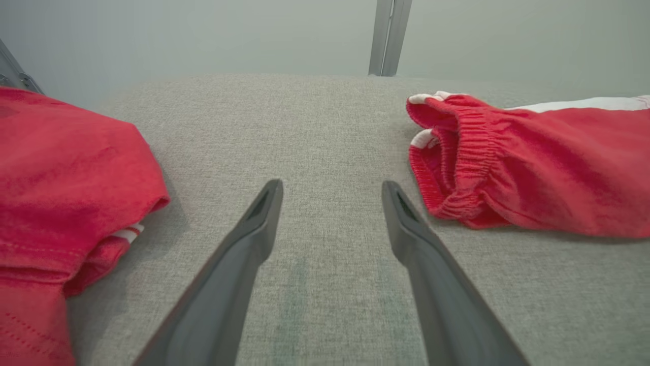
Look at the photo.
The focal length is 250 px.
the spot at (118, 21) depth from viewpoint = 22.4 inches
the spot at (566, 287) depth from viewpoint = 5.3 inches
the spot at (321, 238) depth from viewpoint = 6.1 inches
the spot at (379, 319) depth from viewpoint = 5.0 inches
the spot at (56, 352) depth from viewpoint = 3.9 inches
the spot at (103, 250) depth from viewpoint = 5.0 inches
